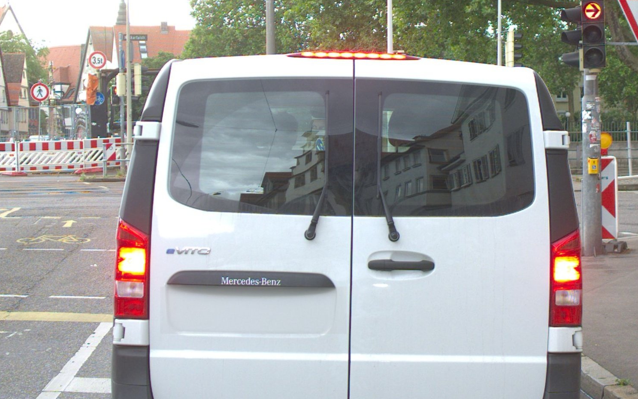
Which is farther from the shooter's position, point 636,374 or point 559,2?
point 559,2

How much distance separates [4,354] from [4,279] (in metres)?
4.52

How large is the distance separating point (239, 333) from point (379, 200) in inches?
28.0

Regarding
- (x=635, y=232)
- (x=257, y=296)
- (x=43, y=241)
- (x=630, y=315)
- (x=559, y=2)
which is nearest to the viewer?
(x=257, y=296)

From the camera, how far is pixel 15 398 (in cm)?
864

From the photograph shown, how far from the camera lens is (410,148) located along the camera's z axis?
542 centimetres

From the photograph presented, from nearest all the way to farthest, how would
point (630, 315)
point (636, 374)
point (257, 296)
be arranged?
point (257, 296), point (636, 374), point (630, 315)

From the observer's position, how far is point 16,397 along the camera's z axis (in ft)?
28.6

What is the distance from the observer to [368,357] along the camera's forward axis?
5438 mm

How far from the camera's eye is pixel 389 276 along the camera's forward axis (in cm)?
540

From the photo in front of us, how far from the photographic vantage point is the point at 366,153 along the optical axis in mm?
5491

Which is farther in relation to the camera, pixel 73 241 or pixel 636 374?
pixel 73 241

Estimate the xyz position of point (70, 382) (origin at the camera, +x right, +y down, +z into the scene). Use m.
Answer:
(-1.54, 1.13, 9.12)

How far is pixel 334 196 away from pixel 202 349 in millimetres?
737

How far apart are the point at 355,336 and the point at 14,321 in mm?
6901

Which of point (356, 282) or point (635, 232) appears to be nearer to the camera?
point (356, 282)

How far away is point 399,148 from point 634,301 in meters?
8.36

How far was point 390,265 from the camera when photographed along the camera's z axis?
543 centimetres

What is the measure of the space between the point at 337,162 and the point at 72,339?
6.10 m

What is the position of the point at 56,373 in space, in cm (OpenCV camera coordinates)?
(-170, 112, 958)

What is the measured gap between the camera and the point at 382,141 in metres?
5.48

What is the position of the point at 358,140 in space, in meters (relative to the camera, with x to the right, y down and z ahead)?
(0.15, -0.21, 5.39)

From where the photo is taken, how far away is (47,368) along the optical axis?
9722 millimetres
